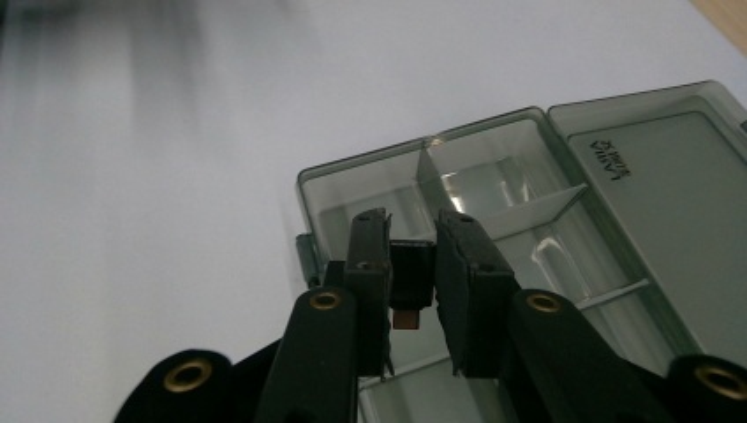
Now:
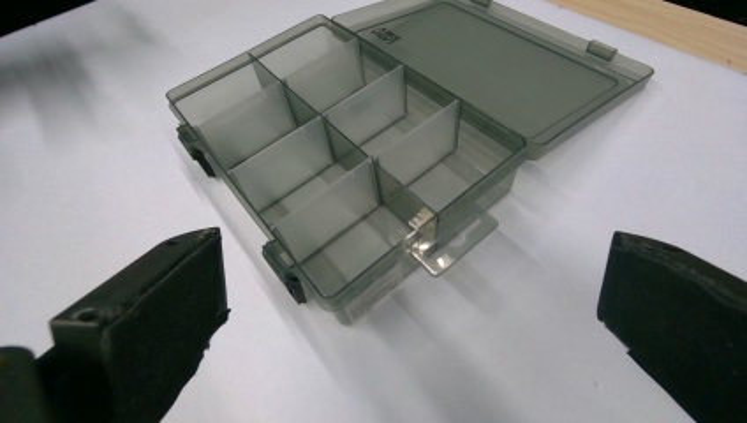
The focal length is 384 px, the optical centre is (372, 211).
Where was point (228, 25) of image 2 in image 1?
[386, 24]
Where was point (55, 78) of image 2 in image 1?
[163, 29]
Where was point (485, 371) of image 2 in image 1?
out of view
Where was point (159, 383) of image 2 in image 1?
on the gripper
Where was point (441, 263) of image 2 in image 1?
out of view
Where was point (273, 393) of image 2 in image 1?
out of view
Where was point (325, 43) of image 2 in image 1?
[521, 138]
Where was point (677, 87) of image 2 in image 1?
out of view
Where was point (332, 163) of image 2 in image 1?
hidden
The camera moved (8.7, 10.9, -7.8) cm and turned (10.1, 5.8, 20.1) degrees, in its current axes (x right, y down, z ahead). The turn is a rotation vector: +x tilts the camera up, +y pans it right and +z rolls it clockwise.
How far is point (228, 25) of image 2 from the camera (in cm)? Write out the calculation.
In image 1: (386, 24)
Lens distortion: small
Without the rotation = (386, 24) rotated by (-10.1, -5.8, -20.1) degrees = (298, 112)
Shift in y = 112 - 25 = 87 px
Pixels from centre = 112 - 211 = -99 px
Depth = (focal length × move down - pixels from centre × move ahead) / shift = (384 × 10.9 - (-99) × (-7.8)) / 87 = (4185.6 - 772.2) / 87 = 3413.4 / 87 = 39.2 cm
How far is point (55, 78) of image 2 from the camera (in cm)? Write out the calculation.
In image 1: (163, 29)
Lens distortion: small
Without the rotation = (163, 29) rotated by (-10.1, -5.8, -20.1) degrees = (82, 184)
Shift in y = 184 - 78 = 106 px
Pixels from centre = 184 - 211 = -27 px
Depth = (focal length × move down - pixels from centre × move ahead) / shift = (384 × 10.9 - (-27) × (-7.8)) / 106 = (4185.6 - 210.6) / 106 = 3975 / 106 = 37.5 cm
